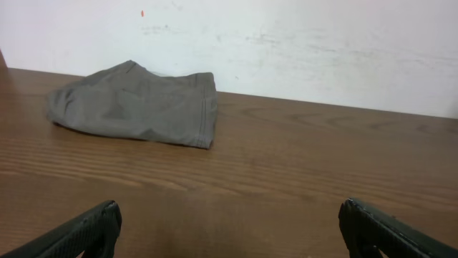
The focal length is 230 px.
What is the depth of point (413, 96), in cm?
61.2
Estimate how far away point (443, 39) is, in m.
0.534
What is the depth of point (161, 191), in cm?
30.7
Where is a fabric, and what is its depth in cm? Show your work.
Position in the image: (126, 103)
Endpoints: (55, 91), (216, 110)
Size in pixels = √((216 − 55)² + (110 − 91)²) = 162 px
Physical size ≈ 28.4 cm
Depth = focal length × physical size / size in pixels = 230 × 28.4 / 162 = 40.3 cm
